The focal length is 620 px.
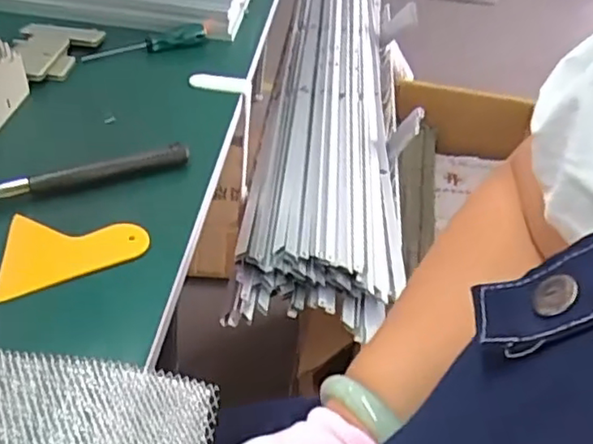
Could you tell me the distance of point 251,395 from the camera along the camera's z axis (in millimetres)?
1219

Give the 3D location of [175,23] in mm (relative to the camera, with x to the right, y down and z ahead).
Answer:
(-136, -222, 692)

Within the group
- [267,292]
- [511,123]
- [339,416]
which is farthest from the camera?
[511,123]

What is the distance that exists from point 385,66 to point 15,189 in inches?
31.61

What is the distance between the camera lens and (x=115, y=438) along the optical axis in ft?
1.088

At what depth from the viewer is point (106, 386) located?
352 mm

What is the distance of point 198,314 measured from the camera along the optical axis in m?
1.209

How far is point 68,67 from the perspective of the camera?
62.7 cm

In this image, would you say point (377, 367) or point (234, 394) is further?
point (234, 394)

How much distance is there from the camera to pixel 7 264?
1.279 ft

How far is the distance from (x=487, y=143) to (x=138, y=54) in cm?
71.2

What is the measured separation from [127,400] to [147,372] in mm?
20

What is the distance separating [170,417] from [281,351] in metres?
0.902

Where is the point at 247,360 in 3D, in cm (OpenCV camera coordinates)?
(-10.0, 27.3, 122.5)

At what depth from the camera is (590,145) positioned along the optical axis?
26.2 centimetres

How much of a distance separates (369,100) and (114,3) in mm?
499

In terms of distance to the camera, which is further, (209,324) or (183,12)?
(209,324)

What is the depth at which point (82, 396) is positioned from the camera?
0.344 meters

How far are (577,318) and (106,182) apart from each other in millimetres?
384

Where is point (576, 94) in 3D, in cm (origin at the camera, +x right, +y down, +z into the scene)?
(11.0, -5.1, 26.5)

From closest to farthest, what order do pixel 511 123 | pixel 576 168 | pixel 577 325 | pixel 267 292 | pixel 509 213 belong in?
pixel 577 325 → pixel 576 168 → pixel 509 213 → pixel 267 292 → pixel 511 123

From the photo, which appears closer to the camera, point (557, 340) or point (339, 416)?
point (557, 340)

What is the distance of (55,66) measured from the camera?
0.618 meters
